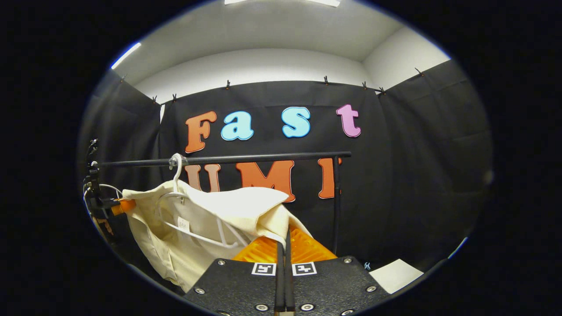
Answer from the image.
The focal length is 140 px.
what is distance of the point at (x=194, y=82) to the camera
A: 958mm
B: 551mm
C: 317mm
A

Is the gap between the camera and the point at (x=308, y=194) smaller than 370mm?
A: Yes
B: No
B

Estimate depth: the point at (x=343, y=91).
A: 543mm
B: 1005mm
B

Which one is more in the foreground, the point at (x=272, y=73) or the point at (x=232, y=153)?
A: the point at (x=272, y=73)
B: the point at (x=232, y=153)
B

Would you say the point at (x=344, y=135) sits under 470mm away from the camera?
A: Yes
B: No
B

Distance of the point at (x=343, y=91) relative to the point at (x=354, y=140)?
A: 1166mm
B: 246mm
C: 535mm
C

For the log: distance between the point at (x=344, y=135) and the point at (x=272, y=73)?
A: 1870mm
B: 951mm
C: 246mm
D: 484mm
B

